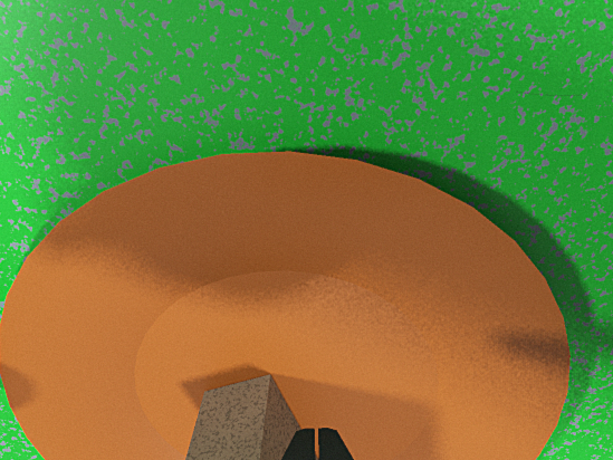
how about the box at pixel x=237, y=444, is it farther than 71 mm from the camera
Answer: Yes
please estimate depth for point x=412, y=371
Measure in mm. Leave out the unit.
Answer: 193
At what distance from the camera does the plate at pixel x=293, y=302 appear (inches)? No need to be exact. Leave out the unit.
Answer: 7
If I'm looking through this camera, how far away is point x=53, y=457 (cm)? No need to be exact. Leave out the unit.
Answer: 21
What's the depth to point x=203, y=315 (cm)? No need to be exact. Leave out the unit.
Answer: 18
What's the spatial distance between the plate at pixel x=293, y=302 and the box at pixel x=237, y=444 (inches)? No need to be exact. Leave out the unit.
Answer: 2
